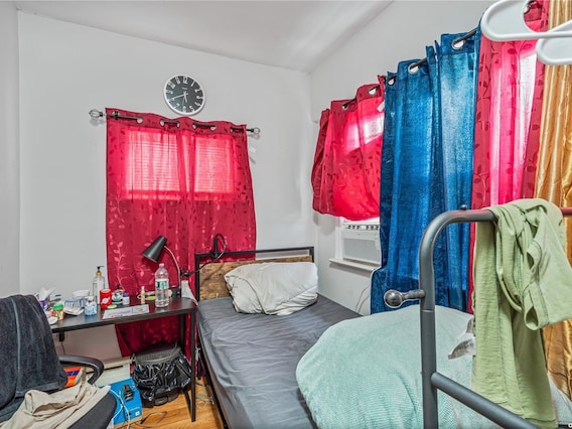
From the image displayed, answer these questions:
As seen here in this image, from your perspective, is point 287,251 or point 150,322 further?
point 287,251

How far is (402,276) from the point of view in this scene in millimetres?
1668

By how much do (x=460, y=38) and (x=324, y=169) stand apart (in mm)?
1180

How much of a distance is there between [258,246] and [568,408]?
6.96ft

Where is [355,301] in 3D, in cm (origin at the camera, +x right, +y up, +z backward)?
(56, -71, -229)

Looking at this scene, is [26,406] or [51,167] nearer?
[26,406]

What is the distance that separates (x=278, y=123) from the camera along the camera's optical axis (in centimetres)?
274

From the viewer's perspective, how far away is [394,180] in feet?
5.63

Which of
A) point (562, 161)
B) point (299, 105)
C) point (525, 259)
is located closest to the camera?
point (525, 259)

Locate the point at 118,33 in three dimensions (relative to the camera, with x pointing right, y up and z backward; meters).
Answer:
(-1.31, 1.41, -2.18)

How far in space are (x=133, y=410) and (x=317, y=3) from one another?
112 inches

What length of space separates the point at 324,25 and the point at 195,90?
115cm

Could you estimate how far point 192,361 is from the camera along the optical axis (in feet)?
6.03

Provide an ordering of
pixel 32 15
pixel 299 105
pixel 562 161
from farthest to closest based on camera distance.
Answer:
pixel 299 105 → pixel 32 15 → pixel 562 161

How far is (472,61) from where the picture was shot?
1364 mm

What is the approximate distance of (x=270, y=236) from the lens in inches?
106

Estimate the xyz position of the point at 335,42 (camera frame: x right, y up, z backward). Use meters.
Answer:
(0.41, 1.43, -2.35)

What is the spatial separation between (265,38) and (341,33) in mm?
606

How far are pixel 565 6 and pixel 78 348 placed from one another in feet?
10.5

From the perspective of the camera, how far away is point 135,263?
2145mm

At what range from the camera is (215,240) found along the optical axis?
7.88 ft

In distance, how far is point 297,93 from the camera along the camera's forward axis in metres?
2.83

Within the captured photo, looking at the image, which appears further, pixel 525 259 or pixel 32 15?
pixel 32 15
